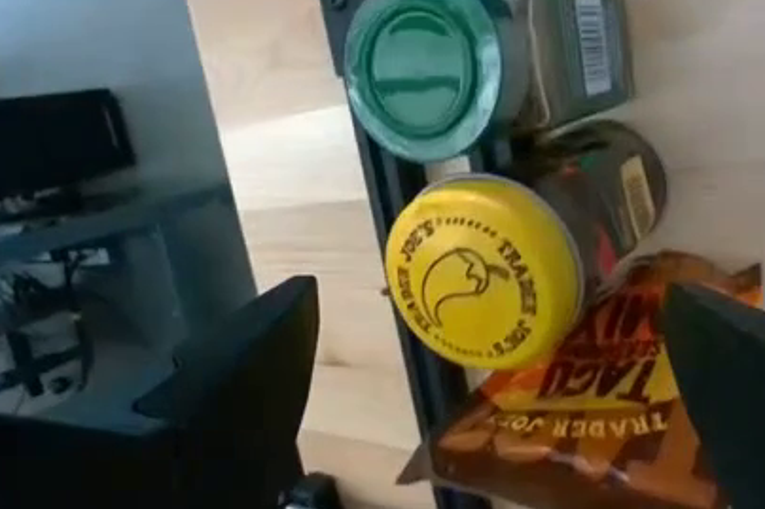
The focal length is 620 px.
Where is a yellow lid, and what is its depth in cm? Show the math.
Location: (483, 271)
Edges: (413, 201), (555, 343)
Size in the image = √((555 - 413)² + (343 - 201)²) = 201 px
Physical size ≈ 4.7 cm
Distance from the camera = focal length · physical size / size in the image = 620 · 4.7 / 201 = 14.5 cm
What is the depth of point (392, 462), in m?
0.34
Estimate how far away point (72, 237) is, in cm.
139.0
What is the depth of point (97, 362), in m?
1.98
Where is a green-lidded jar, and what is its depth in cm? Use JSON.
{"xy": [480, 55], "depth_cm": 13.6}
